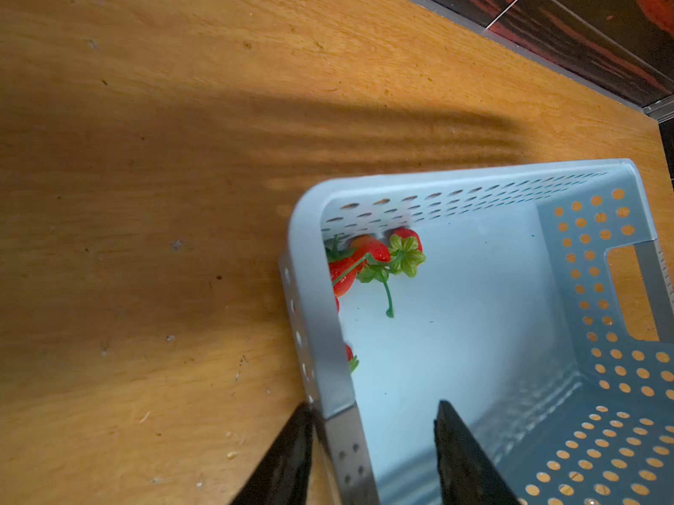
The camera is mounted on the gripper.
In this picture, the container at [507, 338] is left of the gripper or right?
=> right
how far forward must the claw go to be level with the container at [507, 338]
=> 13.0 cm
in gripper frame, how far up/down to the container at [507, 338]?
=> 8.9 cm down
